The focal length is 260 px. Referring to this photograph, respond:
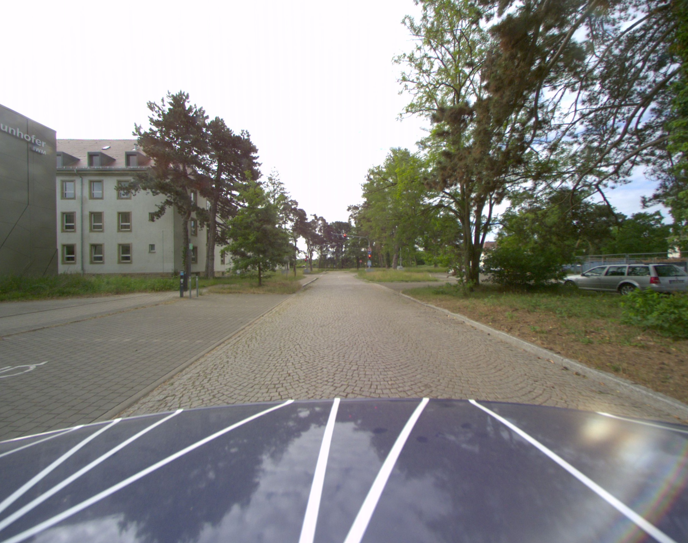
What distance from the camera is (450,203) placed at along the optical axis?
1497 cm

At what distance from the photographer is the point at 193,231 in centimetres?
3192

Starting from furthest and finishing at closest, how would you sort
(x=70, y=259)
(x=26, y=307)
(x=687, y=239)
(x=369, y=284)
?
1. (x=70, y=259)
2. (x=369, y=284)
3. (x=26, y=307)
4. (x=687, y=239)

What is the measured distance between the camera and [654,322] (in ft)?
15.1

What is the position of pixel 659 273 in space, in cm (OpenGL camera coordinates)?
(1309, -9, -1125)

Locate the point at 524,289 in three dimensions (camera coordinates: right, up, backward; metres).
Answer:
(8.49, -0.84, -12.62)

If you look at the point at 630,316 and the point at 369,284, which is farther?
the point at 369,284

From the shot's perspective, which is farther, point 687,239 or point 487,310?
point 487,310

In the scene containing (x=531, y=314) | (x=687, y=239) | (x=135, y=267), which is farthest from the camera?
(x=135, y=267)

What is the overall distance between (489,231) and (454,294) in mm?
5468

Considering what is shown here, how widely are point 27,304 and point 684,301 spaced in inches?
788

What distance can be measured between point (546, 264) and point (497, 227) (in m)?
5.74

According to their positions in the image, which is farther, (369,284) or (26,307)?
(369,284)

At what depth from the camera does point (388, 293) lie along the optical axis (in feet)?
54.6

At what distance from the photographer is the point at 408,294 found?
14356 millimetres

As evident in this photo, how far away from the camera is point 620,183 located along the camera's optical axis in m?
8.69

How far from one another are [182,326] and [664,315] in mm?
10781

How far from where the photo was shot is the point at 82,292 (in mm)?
12646

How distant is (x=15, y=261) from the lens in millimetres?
13825

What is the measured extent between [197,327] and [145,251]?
26.6m

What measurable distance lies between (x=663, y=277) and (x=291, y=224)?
56885 mm

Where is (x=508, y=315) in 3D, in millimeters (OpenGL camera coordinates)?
(4570, -1207, -7434)

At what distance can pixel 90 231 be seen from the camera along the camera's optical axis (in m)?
27.4
